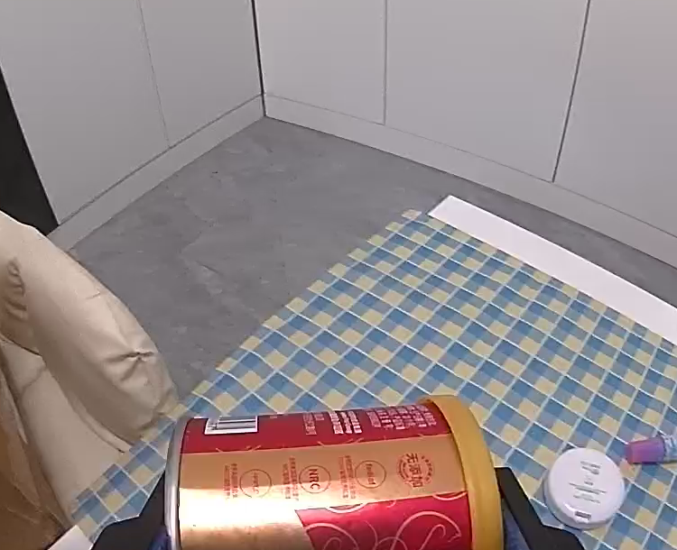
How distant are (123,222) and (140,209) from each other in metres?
0.059

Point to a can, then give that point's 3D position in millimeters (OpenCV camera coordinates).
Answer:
(332, 521), at (-1, 43, 91)

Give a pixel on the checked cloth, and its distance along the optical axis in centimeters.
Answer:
[513,350], 42.8 centimeters

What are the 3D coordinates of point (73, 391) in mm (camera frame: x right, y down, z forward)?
(-226, 96, 428)

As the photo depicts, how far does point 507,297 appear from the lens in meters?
0.472

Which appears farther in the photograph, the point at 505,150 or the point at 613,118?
the point at 505,150

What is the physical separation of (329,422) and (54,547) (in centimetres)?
32.0

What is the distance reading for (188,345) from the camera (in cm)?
104.9

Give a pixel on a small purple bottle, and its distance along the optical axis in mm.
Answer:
[659,449], 338 mm

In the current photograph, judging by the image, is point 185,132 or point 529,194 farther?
point 185,132

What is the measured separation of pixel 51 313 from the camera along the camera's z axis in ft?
1.305

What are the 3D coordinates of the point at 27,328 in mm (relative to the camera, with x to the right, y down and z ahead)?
(-288, 44, 455)

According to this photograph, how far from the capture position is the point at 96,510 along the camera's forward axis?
0.332m

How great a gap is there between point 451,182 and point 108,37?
36.21 inches

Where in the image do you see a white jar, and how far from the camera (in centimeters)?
(587, 487), 32.1 centimeters

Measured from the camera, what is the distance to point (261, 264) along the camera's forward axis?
3.961ft

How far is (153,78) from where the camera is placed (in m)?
1.288

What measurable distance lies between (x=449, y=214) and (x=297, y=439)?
0.482 m

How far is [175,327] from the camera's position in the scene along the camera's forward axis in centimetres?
108.4

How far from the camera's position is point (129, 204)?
4.591ft

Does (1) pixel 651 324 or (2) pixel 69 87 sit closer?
(1) pixel 651 324
